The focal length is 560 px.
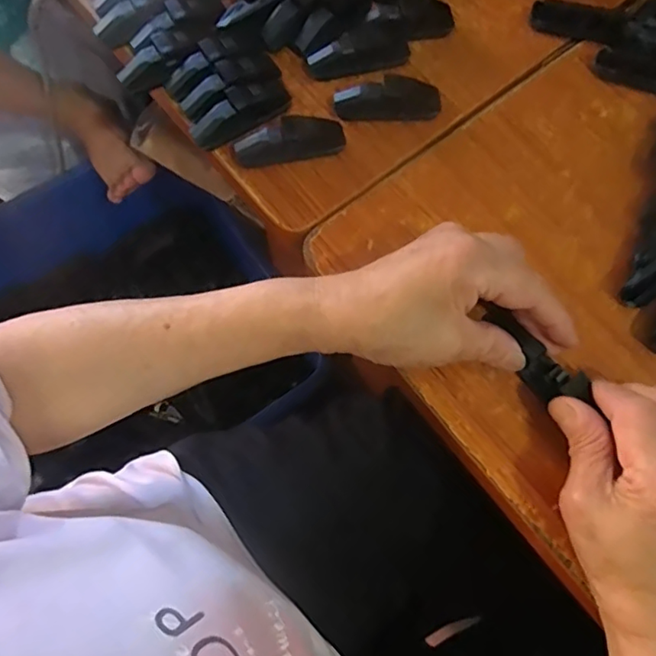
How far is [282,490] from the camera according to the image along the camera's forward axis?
1.421 feet

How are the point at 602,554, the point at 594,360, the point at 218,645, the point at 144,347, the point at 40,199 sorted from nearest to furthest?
the point at 218,645 → the point at 602,554 → the point at 144,347 → the point at 594,360 → the point at 40,199

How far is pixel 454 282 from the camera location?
11.49 inches

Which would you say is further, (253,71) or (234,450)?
(234,450)

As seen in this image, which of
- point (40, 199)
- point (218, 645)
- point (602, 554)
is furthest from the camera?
point (40, 199)

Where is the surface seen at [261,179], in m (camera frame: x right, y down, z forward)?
(-0.045, -0.102, 0.387)

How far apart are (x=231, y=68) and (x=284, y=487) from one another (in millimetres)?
307

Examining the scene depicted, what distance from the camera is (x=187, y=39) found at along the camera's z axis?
40.0 centimetres

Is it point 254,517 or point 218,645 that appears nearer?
point 218,645

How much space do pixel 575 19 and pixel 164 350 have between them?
1.262 ft

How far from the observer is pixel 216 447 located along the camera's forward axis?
435mm

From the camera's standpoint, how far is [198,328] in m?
0.311

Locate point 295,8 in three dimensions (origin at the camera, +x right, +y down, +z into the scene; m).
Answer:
(-0.023, -0.234, 0.413)

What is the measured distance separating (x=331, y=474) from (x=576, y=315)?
8.41 inches

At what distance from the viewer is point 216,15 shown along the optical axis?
412 millimetres

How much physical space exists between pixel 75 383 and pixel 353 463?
214 millimetres

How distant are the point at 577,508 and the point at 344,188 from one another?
242 mm

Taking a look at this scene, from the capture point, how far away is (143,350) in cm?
31.5

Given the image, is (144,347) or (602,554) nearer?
(602,554)

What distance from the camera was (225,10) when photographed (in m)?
0.415

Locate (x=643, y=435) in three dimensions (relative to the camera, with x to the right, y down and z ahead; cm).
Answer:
(15.3, 5.2, 26.9)

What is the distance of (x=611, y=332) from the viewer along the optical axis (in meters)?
0.356

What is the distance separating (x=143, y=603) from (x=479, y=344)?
21.1 centimetres
